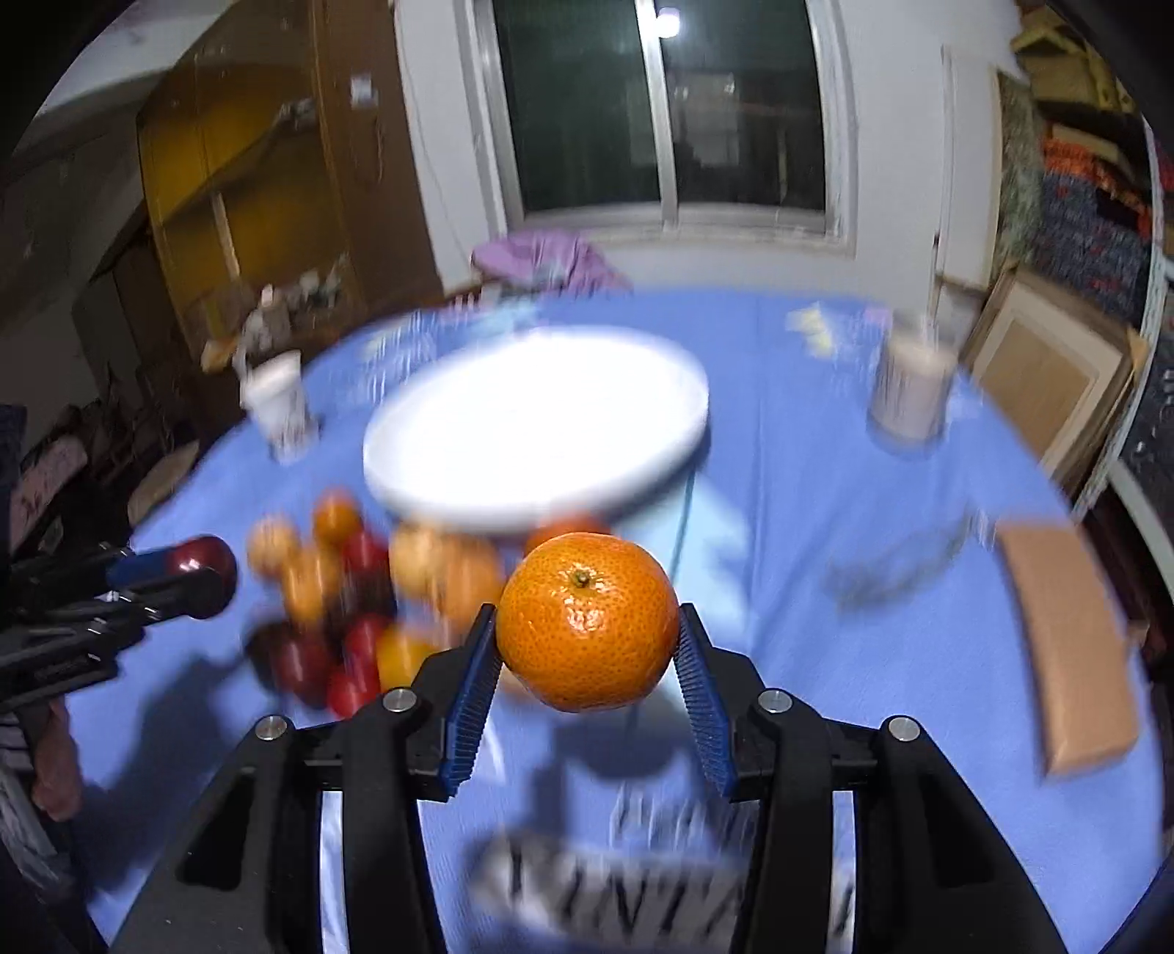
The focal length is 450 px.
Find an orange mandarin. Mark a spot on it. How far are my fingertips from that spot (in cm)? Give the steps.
Where the fingertips would meet: at (593, 625), depth ~ 12.9 cm
Orange mandarin: at (588, 619), depth ~ 10.1 cm
Ahead = object depth - fingertip depth = 10.1 - 12.9 = -2.8 cm
Right of the fingertips ~ -0.2 cm
Down from the fingertips ~ -0.9 cm
Straight-line distance = sqrt(ahead**2 + right**2 + down**2) = sqrt((-2.8)**2 + (-0.2)**2 + (-0.9)**2) = 2.9 cm
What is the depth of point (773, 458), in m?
0.30
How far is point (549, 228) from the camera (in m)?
1.37
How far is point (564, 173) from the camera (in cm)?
124.4
